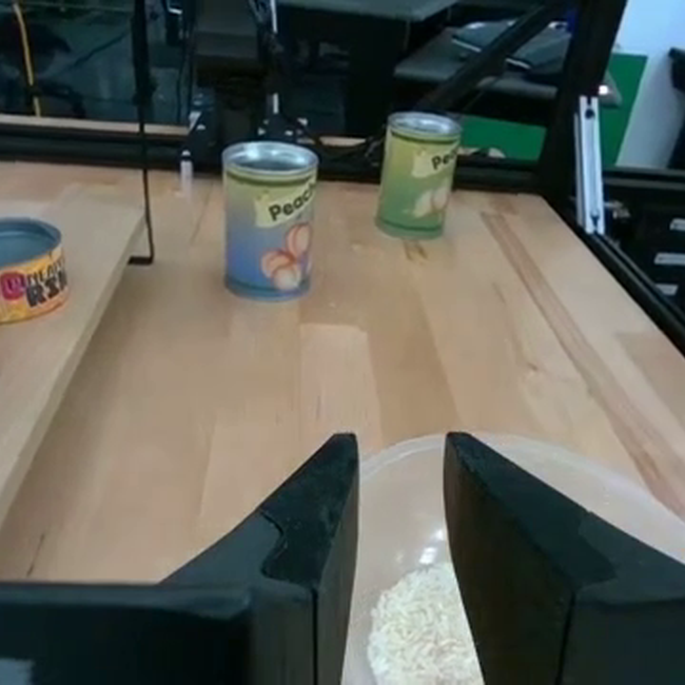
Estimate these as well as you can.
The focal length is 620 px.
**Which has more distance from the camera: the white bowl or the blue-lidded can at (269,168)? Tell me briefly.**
the blue-lidded can

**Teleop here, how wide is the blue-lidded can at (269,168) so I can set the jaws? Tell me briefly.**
My estimate is 2.3 in.

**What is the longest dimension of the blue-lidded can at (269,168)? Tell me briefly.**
I'd guess 4.5 in.

